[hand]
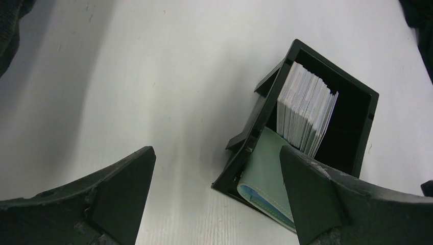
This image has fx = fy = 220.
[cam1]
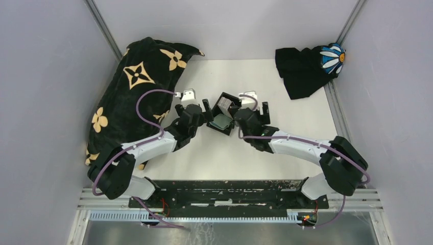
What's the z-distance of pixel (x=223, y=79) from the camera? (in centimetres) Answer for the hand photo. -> Looks like 29.1 centimeters.
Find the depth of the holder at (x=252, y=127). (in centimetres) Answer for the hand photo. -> The camera is 20.0 centimeters from the holder at (x=252, y=127).
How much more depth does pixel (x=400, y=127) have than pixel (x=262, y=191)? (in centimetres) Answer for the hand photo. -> Approximately 15.8 centimeters.
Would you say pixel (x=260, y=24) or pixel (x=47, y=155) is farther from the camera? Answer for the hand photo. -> It would be pixel (x=260, y=24).
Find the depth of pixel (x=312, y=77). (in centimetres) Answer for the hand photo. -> 23.5 centimeters from the camera.
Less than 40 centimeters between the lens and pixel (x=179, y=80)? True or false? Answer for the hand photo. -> true
